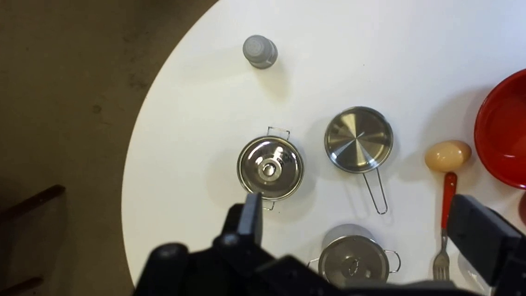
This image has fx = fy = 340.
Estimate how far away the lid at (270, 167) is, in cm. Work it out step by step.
Actual size ~ 10.1 cm
Endpoints: (241, 152), (300, 183)
Apparent size = sqrt((300 - 241)**2 + (183 - 152)**2) = 67 px
Depth = focal length * actual size / apparent size = 340 * 10.1 / 67 = 51.3 cm
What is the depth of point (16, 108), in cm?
150.6
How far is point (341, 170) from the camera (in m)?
0.532
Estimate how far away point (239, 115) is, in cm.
54.1
